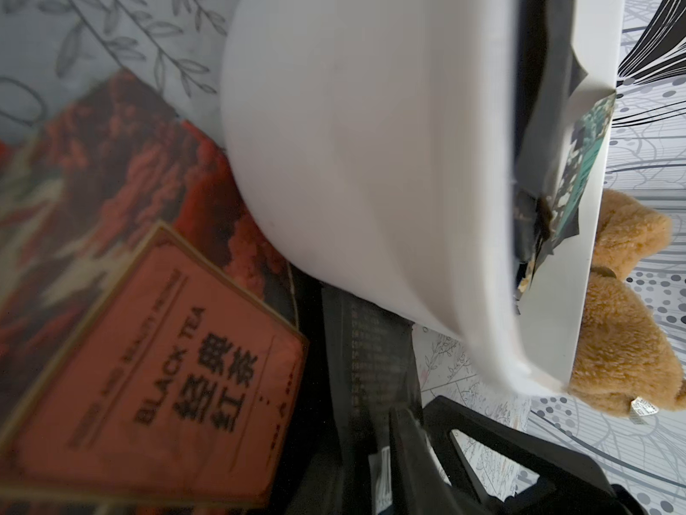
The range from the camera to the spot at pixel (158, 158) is 5.7cm.
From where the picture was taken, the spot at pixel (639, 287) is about 54.1cm away.
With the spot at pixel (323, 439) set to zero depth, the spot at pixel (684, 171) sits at 39.4cm.
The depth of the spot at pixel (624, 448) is 48.6cm.
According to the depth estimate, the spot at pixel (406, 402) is 11.0cm from the camera.
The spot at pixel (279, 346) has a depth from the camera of 7.3cm.
